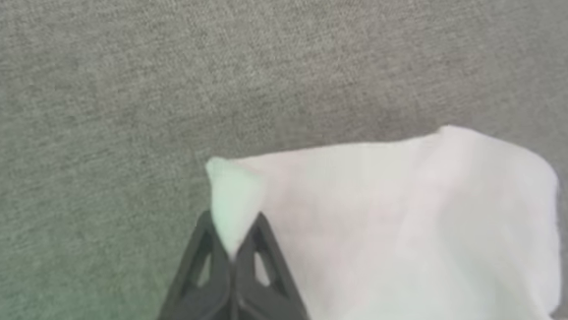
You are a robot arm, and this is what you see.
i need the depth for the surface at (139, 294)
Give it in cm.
12.9 cm
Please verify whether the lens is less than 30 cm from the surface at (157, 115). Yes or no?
yes
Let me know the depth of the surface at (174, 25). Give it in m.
0.143 m
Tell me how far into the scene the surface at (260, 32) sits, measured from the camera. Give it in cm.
15.0 cm
